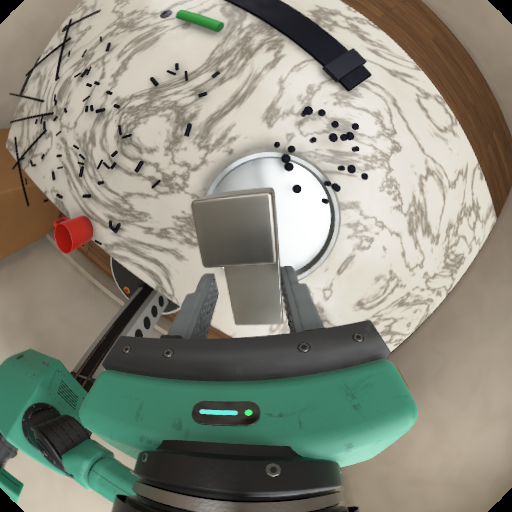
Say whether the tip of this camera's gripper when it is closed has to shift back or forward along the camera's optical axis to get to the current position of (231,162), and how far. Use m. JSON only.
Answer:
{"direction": "forward", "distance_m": 0.240}

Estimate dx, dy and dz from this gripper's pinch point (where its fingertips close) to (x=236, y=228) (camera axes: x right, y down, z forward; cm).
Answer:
(-0.5, -3.6, -4.3)

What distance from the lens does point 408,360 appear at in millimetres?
1519

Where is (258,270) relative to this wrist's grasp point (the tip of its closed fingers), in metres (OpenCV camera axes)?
(0.008, -0.007, 0.016)

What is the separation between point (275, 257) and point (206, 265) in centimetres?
4.5

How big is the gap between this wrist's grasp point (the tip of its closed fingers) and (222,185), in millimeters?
344

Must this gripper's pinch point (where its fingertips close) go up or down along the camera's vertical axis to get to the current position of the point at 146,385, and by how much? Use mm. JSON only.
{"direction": "down", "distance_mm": 23}

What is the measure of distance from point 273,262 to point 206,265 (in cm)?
4.3

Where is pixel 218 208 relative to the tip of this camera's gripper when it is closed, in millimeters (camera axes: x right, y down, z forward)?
(-16, -47, -47)

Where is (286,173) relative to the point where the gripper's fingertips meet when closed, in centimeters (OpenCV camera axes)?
(7.4, -20.4, 27.3)

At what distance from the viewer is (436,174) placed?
0.414 meters

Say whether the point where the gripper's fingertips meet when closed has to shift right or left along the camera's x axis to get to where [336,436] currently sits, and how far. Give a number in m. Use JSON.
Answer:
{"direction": "right", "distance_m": 0.026}

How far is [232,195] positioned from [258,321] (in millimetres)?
134

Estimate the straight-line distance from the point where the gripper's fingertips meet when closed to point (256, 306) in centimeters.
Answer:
4.3

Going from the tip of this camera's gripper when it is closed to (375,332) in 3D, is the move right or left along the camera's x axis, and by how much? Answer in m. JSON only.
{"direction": "right", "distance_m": 0.051}

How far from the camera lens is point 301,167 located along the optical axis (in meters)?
0.431

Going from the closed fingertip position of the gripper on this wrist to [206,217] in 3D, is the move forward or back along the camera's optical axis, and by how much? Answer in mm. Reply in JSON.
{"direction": "back", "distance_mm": 44}

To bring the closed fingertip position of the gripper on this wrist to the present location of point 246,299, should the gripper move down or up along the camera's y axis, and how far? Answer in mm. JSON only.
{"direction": "down", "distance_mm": 21}

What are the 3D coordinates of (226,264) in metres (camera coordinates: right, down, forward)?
(-0.019, 0.005, 0.130)

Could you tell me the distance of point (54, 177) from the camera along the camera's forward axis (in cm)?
41.3
